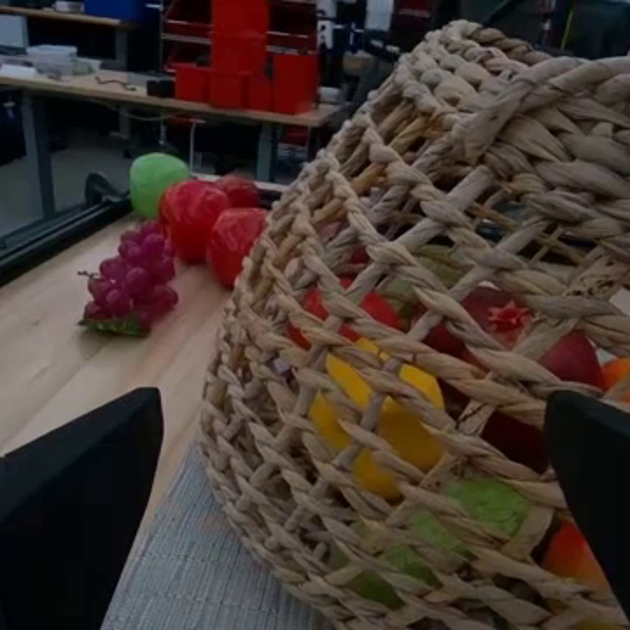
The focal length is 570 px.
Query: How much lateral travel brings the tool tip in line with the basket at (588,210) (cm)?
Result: right by 5.7
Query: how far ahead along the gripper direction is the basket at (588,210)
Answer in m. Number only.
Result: 0.042
